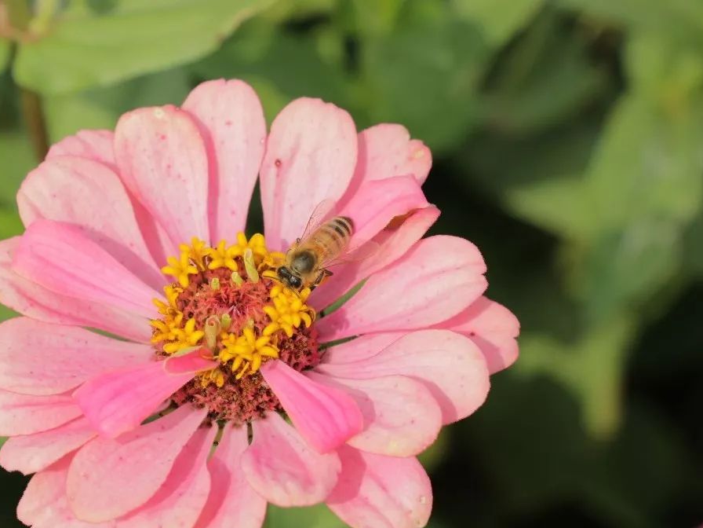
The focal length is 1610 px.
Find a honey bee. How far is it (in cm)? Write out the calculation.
Location: (316, 248)
Edges: (290, 287), (338, 217)
Apparent size = √((338 - 290)² + (287 - 217)²) = 85 px
Physical size ≈ 1.1 cm
Distance from the camera = focal length · physical size / apparent size = 1610 · 1.1 / 85 = 20.8 cm
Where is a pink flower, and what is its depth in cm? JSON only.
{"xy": [227, 330], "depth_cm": 21.6}
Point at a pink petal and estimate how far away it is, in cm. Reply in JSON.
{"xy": [52, 355], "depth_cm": 20.7}
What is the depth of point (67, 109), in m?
0.27
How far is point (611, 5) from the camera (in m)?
0.29
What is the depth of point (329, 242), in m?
0.21
